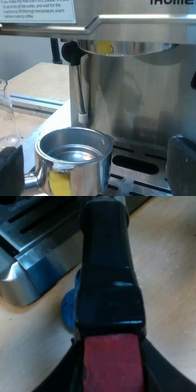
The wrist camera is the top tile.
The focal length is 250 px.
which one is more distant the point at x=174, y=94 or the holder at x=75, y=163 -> the point at x=174, y=94
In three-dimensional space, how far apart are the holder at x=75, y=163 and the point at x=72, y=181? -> 0.014 m
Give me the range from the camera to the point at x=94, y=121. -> 0.351 m
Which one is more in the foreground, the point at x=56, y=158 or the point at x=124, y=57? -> the point at x=56, y=158
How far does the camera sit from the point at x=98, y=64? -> 0.310 m
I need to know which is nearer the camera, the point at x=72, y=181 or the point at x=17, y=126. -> the point at x=72, y=181
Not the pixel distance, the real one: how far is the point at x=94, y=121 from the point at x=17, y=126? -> 0.215 m
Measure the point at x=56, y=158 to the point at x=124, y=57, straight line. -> 0.146 m
